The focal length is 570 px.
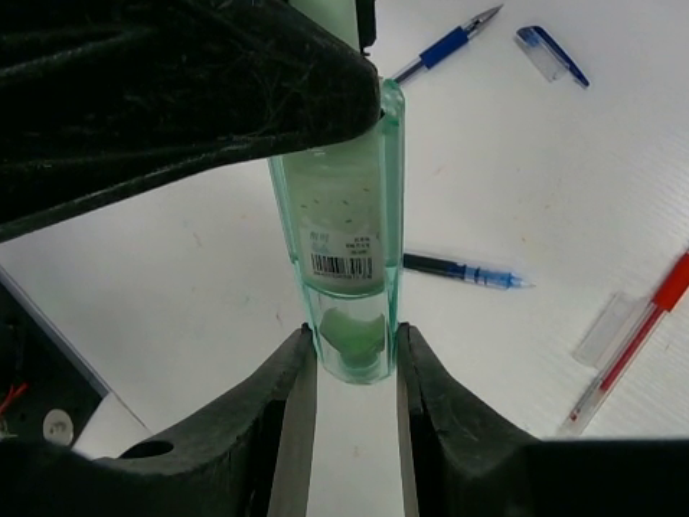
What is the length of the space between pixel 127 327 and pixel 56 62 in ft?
1.191

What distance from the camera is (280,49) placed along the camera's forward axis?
0.279 feet

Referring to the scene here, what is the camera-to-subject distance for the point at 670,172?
0.277 m

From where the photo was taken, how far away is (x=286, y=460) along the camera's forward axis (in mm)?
95

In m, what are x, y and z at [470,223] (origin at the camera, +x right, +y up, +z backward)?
(0.071, 0.019, -0.318)

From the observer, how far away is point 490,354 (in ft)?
1.005

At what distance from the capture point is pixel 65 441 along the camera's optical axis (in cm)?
42.4

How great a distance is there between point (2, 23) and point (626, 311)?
28.1cm

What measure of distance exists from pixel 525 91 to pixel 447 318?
134 mm

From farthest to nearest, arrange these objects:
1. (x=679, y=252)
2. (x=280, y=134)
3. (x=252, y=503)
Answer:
(x=679, y=252) > (x=280, y=134) > (x=252, y=503)

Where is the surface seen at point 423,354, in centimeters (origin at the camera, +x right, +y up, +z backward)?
(1.7, -2.1, -12.0)

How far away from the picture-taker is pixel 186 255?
1.315 feet

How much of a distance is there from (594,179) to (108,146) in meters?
0.264

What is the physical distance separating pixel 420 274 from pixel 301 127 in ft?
0.794

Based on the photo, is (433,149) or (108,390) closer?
(433,149)

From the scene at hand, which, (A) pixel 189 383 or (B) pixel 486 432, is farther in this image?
(A) pixel 189 383

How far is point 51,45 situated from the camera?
80 mm

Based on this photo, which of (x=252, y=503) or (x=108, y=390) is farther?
(x=108, y=390)

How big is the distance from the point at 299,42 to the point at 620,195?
0.250 meters

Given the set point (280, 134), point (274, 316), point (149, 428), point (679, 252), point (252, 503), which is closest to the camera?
point (252, 503)

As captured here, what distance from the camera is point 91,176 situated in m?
0.091

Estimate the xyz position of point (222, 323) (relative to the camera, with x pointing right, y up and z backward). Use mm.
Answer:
(-80, -43, -383)

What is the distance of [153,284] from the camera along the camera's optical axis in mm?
411
